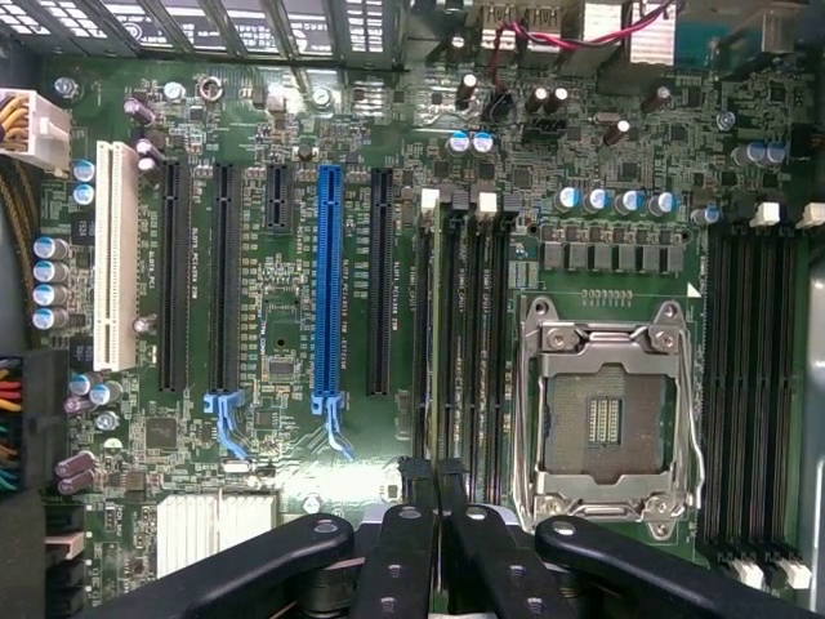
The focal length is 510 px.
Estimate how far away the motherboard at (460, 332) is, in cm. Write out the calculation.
Actual size ≈ 31.4 cm
Edges: (43, 331), (797, 333)
Apparent size = √((797 - 43)² + (333 - 331)²) = 754 px
Distance from the camera = focal length × actual size / apparent size = 510 × 31.4 / 754 = 21.2 cm
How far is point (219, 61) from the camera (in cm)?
20.3
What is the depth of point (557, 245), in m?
0.210
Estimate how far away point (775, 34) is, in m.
0.194
